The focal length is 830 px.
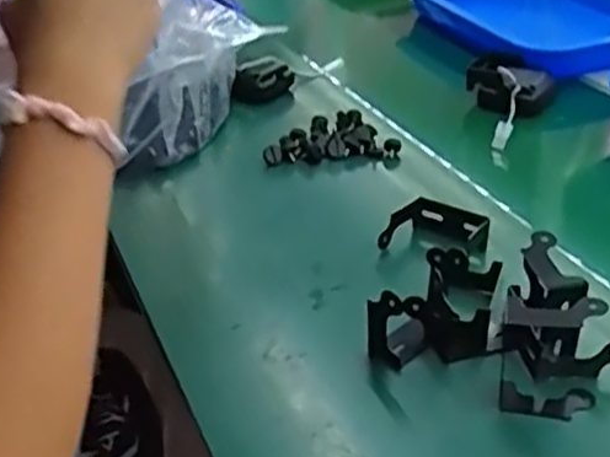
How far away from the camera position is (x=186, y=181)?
2.412 ft

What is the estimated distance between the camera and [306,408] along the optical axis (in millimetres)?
457

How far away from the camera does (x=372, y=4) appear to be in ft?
4.563

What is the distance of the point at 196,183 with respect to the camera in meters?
0.737

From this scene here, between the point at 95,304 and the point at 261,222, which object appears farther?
the point at 261,222

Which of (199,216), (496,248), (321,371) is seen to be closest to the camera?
(321,371)

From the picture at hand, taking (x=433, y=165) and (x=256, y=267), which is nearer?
(x=256, y=267)

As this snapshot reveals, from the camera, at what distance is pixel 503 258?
0.609 metres

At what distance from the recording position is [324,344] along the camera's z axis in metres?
0.515

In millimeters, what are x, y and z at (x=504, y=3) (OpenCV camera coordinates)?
(289, -326, 1189)

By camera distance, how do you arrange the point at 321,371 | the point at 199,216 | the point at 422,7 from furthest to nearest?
the point at 422,7
the point at 199,216
the point at 321,371

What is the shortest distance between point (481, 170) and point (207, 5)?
35.0cm

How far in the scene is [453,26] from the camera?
120.6 centimetres

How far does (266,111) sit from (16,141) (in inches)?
17.31

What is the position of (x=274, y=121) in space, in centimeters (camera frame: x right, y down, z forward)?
(-3.0, -10.7, 82.6)

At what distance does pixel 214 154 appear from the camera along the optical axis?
77.3 cm

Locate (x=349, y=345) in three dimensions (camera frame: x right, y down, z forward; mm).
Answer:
(28, 73, 516)

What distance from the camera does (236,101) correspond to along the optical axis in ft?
2.736

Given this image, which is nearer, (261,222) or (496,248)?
(496,248)

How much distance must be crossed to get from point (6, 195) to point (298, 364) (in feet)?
0.652

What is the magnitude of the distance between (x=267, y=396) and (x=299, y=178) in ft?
0.944

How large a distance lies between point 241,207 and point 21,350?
14.43 inches

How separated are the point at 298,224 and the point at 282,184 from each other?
0.069m
